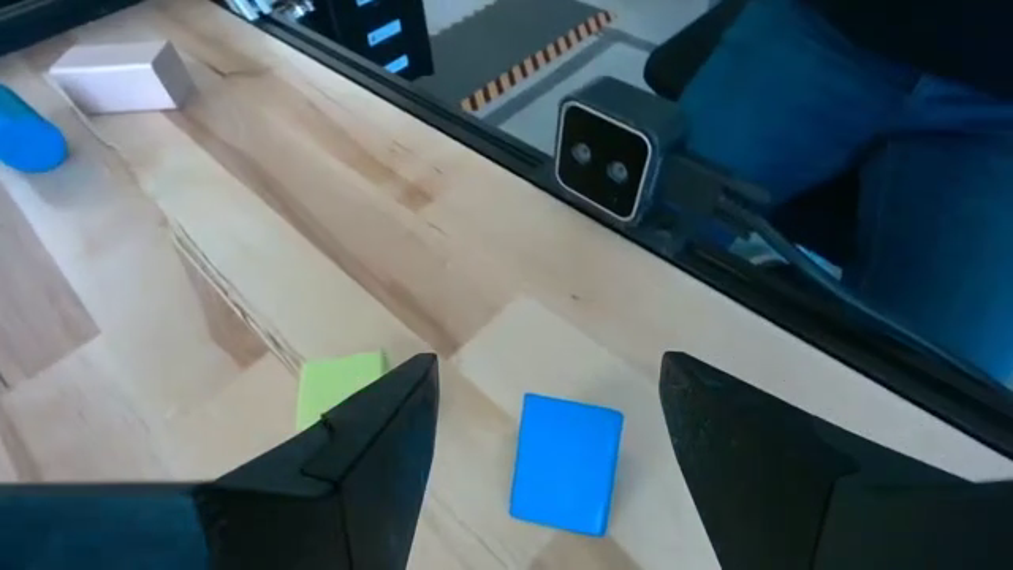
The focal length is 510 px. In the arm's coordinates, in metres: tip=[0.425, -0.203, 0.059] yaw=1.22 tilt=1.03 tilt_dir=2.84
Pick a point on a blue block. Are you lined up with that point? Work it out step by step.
Blue block: at (565, 464)
Where the gripper would land if it went straight down: (560, 465)
Error right in the image: about 0.002 m
Error up in the image: about 0.001 m
Image right, in the arm's axes = (cos(yaw), sin(yaw)) = (cos(1.22), sin(1.22)) = (0.344, 0.939)
Image up, in the arm's axes = (-sin(yaw), cos(yaw)) = (-0.939, 0.344)
Move = error right * image right + error up * image up = 0.002 * (0.344, 0.939) + 0.001 * (-0.939, 0.344) = (0.000, 0.002) m
New position = tip + move = (0.425, -0.203) + (0.000, 0.002) = (0.425, -0.201) m
Distance to move = sqrt(0.000^2 + 0.002^2) = 0.002 m
Lined up (within 0.02 m)? 0.002 < 0.02, so yes
